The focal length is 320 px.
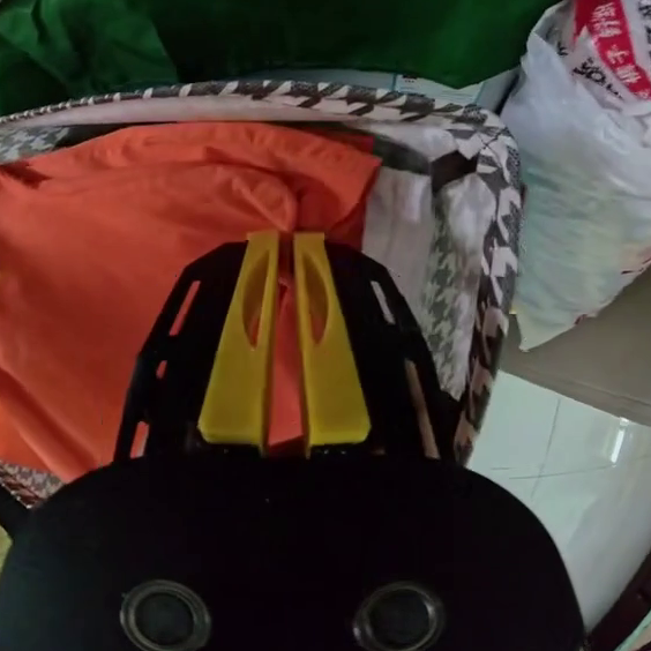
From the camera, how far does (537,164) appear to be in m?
0.329

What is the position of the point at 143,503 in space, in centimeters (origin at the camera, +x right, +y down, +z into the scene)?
(-3.0, 3.3, 4.8)

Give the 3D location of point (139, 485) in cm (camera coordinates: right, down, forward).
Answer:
(-3.2, 3.1, 5.0)

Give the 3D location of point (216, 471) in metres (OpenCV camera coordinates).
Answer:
(-0.018, 0.027, 0.054)

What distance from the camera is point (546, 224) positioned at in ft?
1.338

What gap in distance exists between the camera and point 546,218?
0.398 metres

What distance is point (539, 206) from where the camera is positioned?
387mm

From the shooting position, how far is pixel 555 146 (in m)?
0.280

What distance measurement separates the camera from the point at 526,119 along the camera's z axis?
293mm

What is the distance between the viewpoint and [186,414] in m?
0.066

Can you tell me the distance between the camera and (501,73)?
26.4 cm

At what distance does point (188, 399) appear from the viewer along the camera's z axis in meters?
0.068

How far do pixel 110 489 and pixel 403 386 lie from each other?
0.064 metres
